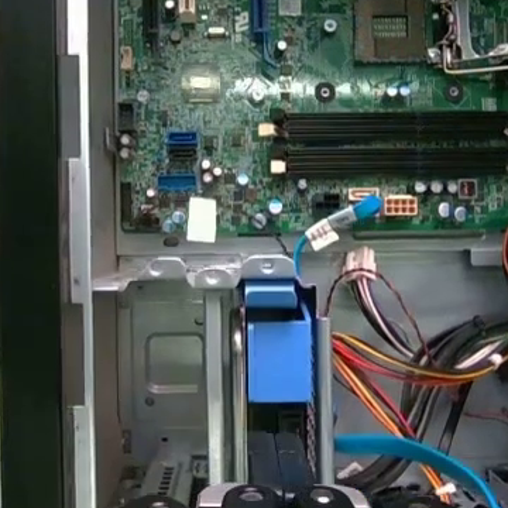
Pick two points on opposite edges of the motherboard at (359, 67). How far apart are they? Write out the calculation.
Real size: about 21.8 cm
Edges: (119, 67), (494, 67)
Size in pixels = 494 - 119 = 375 px
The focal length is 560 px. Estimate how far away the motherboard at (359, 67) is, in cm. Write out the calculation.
Depth = focal length * real size / size in pixels = 560 * 21.8 / 375 = 32.6 cm
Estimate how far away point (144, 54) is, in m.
0.326
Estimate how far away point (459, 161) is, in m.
0.320
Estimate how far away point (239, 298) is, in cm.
19.0
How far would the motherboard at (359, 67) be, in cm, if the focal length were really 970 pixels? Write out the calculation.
Depth = focal length * real size / size in pixels = 970 * 21.8 / 375 = 56.4 cm
